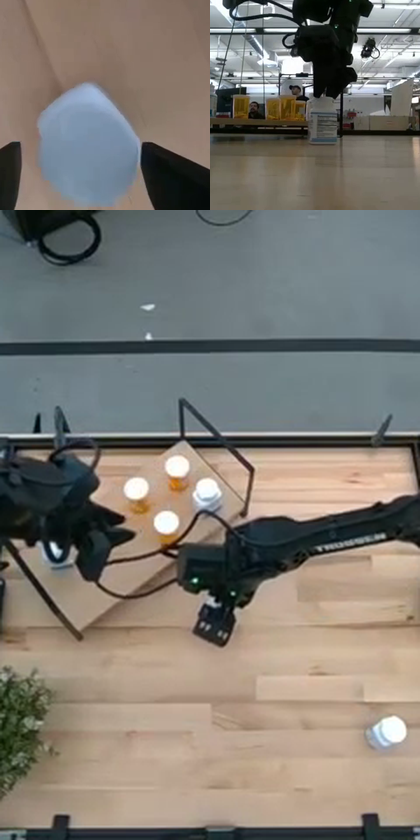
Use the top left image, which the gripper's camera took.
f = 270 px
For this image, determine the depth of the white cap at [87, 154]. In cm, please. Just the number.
10.1

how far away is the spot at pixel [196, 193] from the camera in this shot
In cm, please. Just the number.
7.6

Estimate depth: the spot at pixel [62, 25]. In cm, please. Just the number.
17.8

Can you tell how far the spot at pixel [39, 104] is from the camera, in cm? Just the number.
18.4

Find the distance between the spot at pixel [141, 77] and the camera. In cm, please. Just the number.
18.2

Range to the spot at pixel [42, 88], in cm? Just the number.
18.3

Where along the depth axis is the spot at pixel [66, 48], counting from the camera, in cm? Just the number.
17.9

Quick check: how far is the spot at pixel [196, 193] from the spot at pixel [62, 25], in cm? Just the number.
13.8

